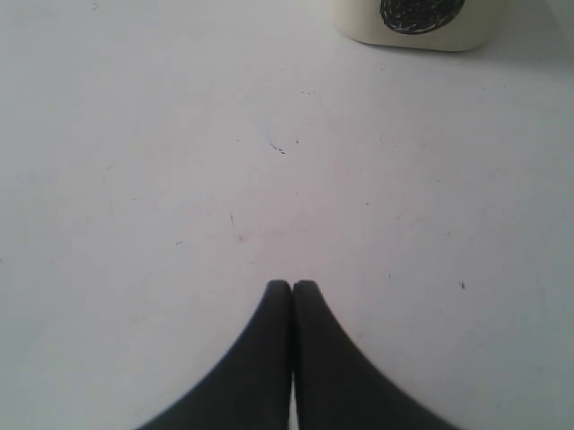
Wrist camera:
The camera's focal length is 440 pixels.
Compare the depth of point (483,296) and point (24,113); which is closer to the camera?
point (483,296)
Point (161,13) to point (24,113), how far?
17.1 cm
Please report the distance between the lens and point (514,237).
27.4 cm
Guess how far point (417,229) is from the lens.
27.3 cm
